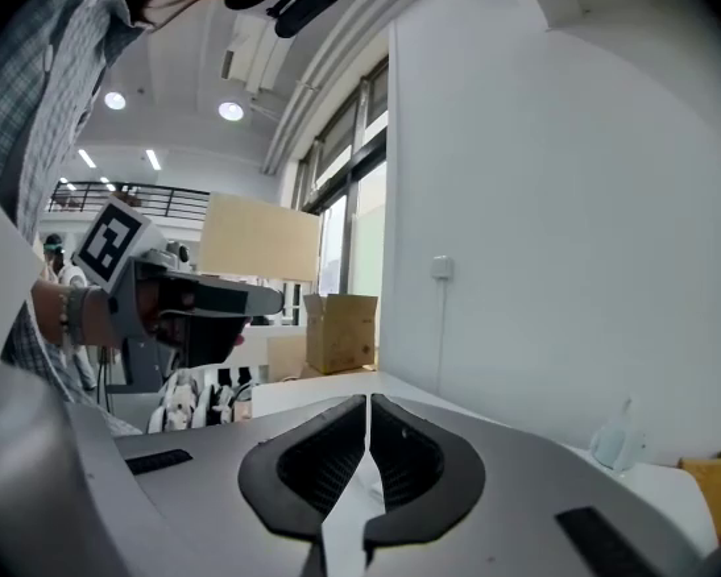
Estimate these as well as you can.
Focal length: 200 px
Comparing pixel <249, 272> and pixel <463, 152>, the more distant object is pixel <249, 272>.
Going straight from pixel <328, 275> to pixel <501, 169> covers 191.5 cm.
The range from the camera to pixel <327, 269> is 230.4 cm.
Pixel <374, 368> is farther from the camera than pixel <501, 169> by 52.4 cm.
